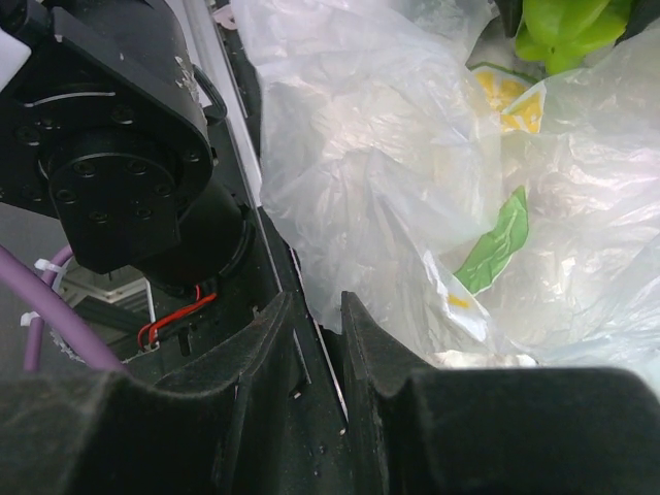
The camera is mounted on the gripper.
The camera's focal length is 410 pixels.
Of the surface at column 424, row 145 and the surface at column 179, row 331, which is a longer way from the camera? Use a full sentence. Of the surface at column 424, row 145 and the surface at column 179, row 331, the one sitting further away is the surface at column 179, row 331.
Along the viewing direction, how far away is the surface at column 301, row 64? No need to be exact. Use a full sentence. The scene depth at the surface at column 301, row 64 is 20 centimeters.
Give the depth of the surface at column 340, row 387 relative to the camera. No need to be exact. Use a full sentence. The surface at column 340, row 387 lies at roughly 20 centimeters from the camera.
Depth of the surface at column 54, row 344 from the viewer? No need to be exact. Use a full sentence. From the lens, the surface at column 54, row 344 is about 24 centimeters away.
Need depth of the surface at column 102, row 31 from the camera. No need to be exact. Use a full sentence. The range from the camera to the surface at column 102, row 31 is 11 centimeters.
What's the distance from my viewpoint to the surface at column 314, row 98? No need to be exact. Use a full sentence. In camera coordinates, the surface at column 314, row 98 has a depth of 19 centimeters.
The surface at column 301, row 64 is how far from the surface at column 424, row 145? No need to be exact. Use a full sentence. A string stretched from the surface at column 424, row 145 to the surface at column 301, row 64 would measure 7 centimeters.
